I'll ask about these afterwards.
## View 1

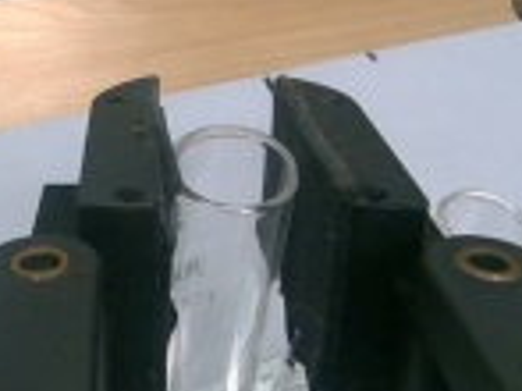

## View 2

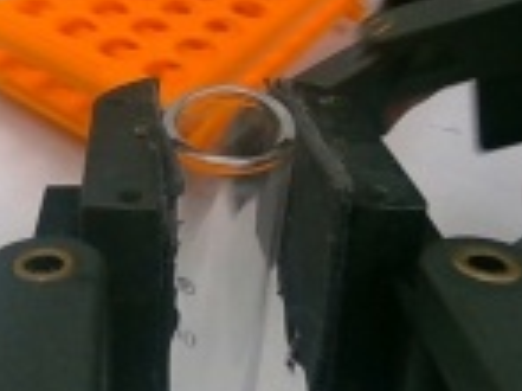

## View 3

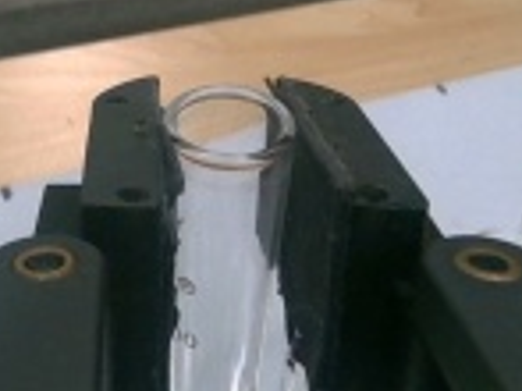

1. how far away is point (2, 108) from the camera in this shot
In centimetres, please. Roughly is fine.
33 centimetres
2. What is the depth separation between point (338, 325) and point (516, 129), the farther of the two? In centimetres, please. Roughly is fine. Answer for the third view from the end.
25 centimetres
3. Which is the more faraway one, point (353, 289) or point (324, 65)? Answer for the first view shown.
point (324, 65)
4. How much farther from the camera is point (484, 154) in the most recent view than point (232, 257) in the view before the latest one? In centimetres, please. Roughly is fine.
24 centimetres
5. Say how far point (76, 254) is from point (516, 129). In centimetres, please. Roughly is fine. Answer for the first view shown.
29 centimetres
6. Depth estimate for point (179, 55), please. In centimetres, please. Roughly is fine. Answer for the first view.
34 centimetres
